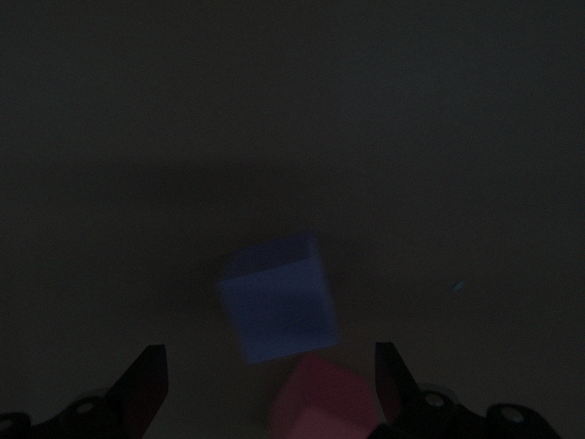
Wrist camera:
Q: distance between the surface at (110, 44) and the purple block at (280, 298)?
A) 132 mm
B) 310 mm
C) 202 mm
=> C
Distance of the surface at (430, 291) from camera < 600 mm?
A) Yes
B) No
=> A
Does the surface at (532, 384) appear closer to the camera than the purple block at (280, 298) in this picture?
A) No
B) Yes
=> A
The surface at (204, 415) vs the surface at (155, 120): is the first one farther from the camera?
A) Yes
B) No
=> A
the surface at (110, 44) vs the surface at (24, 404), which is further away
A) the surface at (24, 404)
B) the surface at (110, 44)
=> A
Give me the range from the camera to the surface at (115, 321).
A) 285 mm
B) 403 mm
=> A
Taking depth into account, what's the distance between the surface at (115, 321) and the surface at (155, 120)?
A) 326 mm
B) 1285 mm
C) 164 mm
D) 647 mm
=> C
